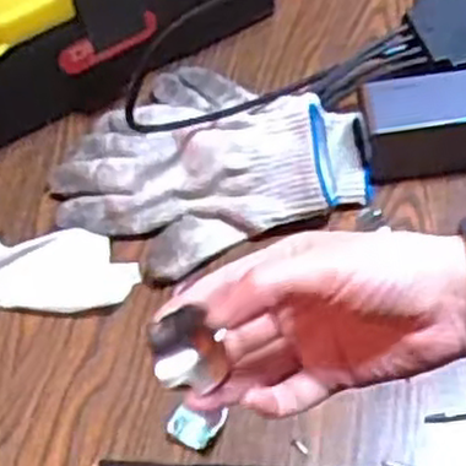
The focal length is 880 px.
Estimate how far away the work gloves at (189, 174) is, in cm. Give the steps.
Edges: (63, 229), (348, 113)
Actual span ≈ 21.6 cm
Span in the image = √((348 - 63)² + (229 - 113)²) = 308 px
Distance = focal length · actual span / span in the image = 880 · 21.6 / 308 = 61.7 cm
